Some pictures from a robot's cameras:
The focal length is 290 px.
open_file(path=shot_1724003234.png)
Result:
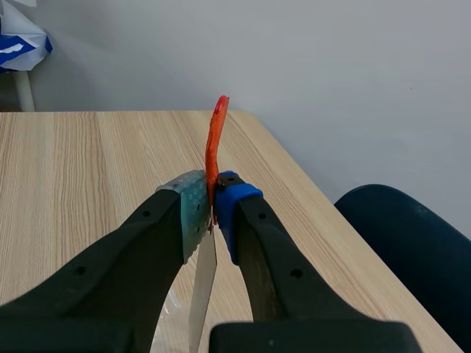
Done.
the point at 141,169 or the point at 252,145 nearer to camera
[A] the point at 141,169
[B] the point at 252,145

[A] the point at 141,169

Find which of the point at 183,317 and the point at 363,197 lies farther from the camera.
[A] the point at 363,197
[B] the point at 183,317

[A] the point at 363,197

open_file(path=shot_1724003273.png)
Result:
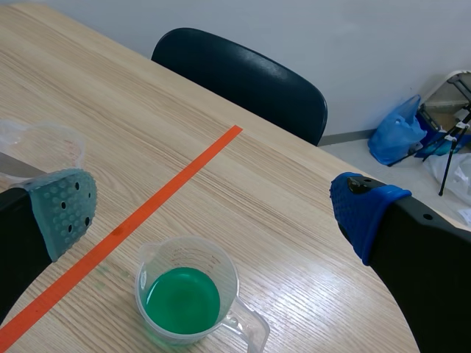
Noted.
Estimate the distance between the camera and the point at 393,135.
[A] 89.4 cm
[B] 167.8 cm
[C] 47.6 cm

[B] 167.8 cm

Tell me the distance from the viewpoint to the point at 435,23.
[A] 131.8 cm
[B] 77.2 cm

[A] 131.8 cm

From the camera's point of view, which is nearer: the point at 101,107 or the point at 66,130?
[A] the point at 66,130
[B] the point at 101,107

[A] the point at 66,130

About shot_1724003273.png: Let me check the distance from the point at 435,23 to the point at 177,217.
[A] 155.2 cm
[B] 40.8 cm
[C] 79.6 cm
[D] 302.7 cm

[A] 155.2 cm

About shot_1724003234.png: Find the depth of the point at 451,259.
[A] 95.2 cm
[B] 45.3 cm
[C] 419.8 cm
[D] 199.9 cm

[B] 45.3 cm

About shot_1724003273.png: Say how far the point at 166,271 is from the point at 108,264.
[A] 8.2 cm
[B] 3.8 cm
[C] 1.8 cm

[A] 8.2 cm

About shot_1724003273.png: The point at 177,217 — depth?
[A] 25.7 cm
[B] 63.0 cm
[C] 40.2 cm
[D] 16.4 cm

[C] 40.2 cm

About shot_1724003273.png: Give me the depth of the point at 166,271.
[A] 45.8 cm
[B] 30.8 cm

[B] 30.8 cm

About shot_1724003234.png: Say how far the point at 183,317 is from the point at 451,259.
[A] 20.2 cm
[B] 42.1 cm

[B] 42.1 cm

